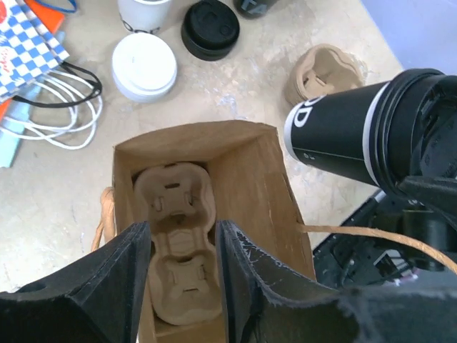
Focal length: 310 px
Operator: Counting pixel rows from the top of the image, which of the black-lidded cup at x=379, y=132 or the white lid at x=143, y=62 has the lower row index?
Robot: the white lid
Operator: For someone facing the camera, would it be right to tell them the white lid at x=143, y=62 is on their left compared to the black-lidded cup at x=379, y=132?
Robot: no
Operator: Rebuilding this photo as paper cutout layers, should the black lid at x=211, y=24 be placed in front of the black-lidded cup at x=379, y=132?
Robot: no
Operator: If the camera may only move in a straight line, which of the white lid at x=143, y=62 or the black-lidded cup at x=379, y=132 is the shorter trip to bump?
Robot: the black-lidded cup
Operator: If the black-lidded cup at x=379, y=132 is towed to the left on screen, is it being pulled toward the black lid at x=211, y=24?
Robot: yes
